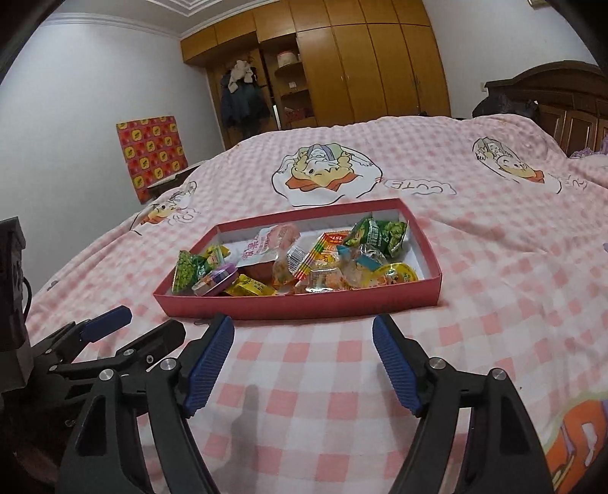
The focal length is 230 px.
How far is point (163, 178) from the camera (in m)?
1.891
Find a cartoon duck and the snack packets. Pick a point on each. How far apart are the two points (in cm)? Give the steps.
Cartoon duck: pixel (323, 175), depth: about 51.8 cm
Snack packets: pixel (304, 262), depth: about 21.7 cm
Offset across the image: about 19.5 cm
Depth offset = 51.8 - 21.7 = 30.1 cm
Total distance = sqrt(offset across the image^2 + depth offset^2) = sqrt(19.5^2 + 30.1^2) = 35.9 cm
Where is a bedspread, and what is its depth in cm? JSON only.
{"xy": [494, 266], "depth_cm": 18.7}
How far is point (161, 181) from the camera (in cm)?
174.6
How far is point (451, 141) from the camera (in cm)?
53.1
